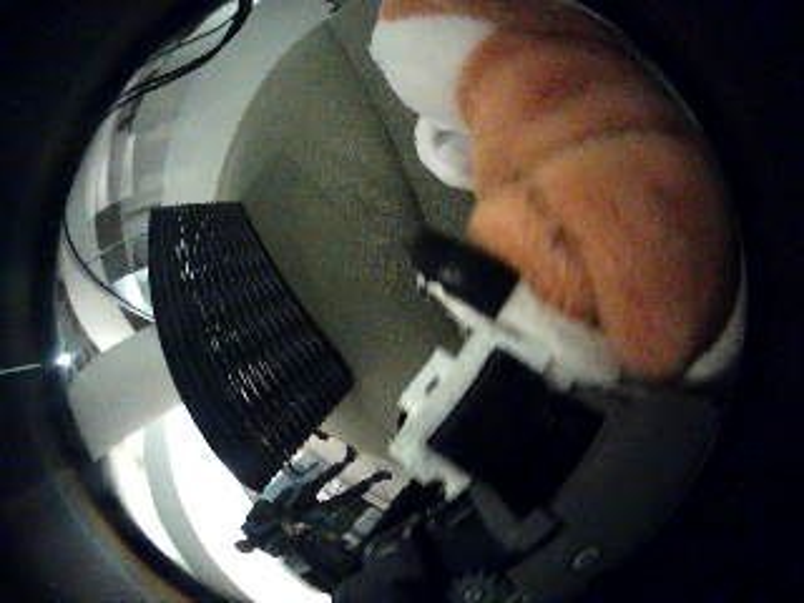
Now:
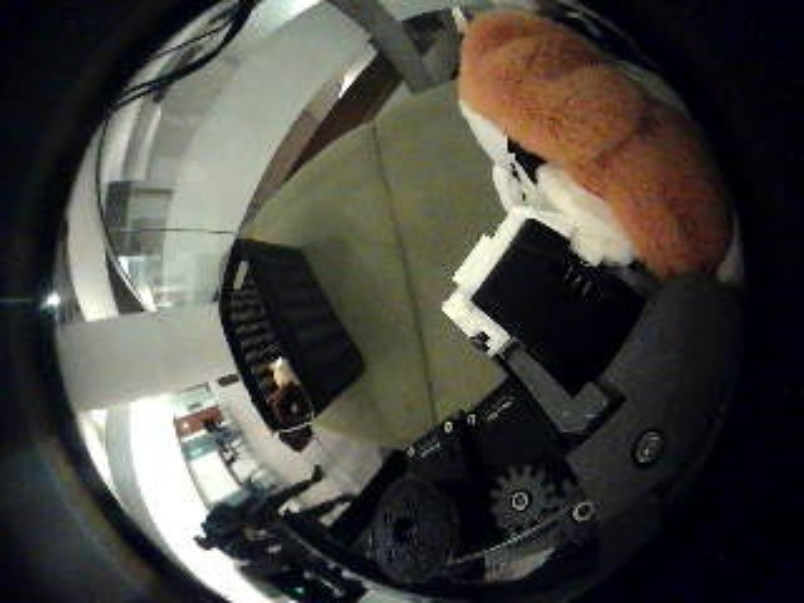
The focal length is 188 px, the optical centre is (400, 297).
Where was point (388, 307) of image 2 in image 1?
[371, 257]
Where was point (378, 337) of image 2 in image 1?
[364, 323]
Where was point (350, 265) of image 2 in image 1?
[297, 193]
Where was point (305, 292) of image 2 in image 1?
[234, 261]
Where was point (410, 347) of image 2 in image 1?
[433, 341]
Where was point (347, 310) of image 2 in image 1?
[308, 277]
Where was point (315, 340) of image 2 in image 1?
[242, 345]
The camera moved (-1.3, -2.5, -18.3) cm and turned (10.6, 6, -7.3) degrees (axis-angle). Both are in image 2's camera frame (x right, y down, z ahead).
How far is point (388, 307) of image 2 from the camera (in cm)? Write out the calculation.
Same point in image 1: (371, 257)
Lens distortion: small
Corrected for the turn = (371, 257) rotated by (-10.6, -6, 7.3) degrees = (355, 287)
Parallax in x = 355 - 388 = -33 px
Pixels from centre = 355 - 400 = -45 px
Depth = (focal length * move right - pixels from centre * move ahead) / parallax = (188 * (-1.3) - (-45) * (-18.3)) / (-33) = (-244.4 - 823.5) / (-33) = -1067.9 / (-33) = 32.4 cm
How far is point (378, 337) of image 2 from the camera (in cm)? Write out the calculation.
Same point in image 1: (364, 323)
Lens distortion: small
Corrected for the turn = (364, 323) rotated by (-10.6, -6, 7.3) degrees = (335, 354)
Parallax in x = 335 - 378 = -43 px
Pixels from centre = 335 - 400 = -65 px
Depth = (focal length * move right - pixels from centre * move ahead) / parallax = (188 * (-1.3) - (-65) * (-18.3)) / (-43) = (-244.4 - 1189.5) / (-43) = -1433.9 / (-43) = 33.3 cm
